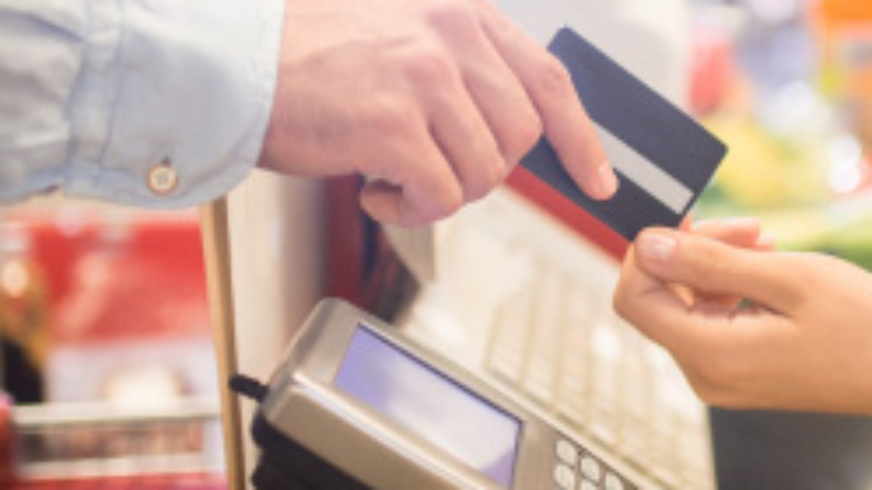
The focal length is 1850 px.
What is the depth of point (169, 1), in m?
0.680
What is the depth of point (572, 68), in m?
0.726
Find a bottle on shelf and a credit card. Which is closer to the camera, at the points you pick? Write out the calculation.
Bottle on shelf: at (856, 22), depth ≈ 182.7 cm
Credit card: at (632, 145), depth ≈ 72.3 cm
Compare the depths: 72.3 < 182.7
Closer to the camera: credit card
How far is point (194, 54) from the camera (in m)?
0.677
